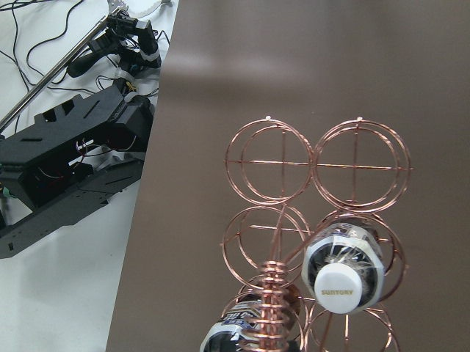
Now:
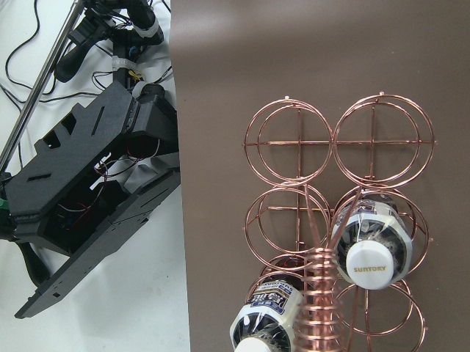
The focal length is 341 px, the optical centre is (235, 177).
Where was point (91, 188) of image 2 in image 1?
[69, 164]
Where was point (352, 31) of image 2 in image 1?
[290, 91]
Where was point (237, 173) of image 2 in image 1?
[187, 173]
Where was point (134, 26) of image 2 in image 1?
[140, 50]
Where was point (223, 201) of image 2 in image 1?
[171, 193]
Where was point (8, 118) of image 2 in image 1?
[16, 93]
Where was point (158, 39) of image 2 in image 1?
[156, 64]
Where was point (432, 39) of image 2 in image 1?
[342, 110]
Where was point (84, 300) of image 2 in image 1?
[31, 262]
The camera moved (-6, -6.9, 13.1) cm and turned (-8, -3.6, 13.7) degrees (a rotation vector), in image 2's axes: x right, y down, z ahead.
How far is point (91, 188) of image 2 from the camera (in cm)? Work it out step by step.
In image 1: (69, 164)
Lens distortion: small
Corrected for the turn = (69, 164) rotated by (8, 3.6, -13.7) degrees = (90, 154)
Parallax in y = 154 - 188 = -34 px
Pixels from centre = 154 - 177 = -23 px
Depth = (focal length · move down - pixels from centre · move ahead) / parallax = (341 · (-6.9) - (-23) · 13.1) / (-34) = (-2352.9 - (-301.3)) / (-34) = -2051.6 / (-34) = 60.3 cm
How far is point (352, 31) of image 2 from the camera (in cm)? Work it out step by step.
In image 1: (290, 91)
Lens distortion: small
Corrected for the turn = (290, 91) rotated by (8, 3.6, -13.7) degrees = (286, 23)
Parallax in x = 286 - 352 = -66 px
Pixels from centre = 286 - 235 = 51 px
Depth = (focal length · move right - pixels from centre · move ahead) / parallax = (341 · (-6) - 51 · 13.1) / (-66) = (-2046 - 668.1) / (-66) = -2714.1 / (-66) = 41.1 cm
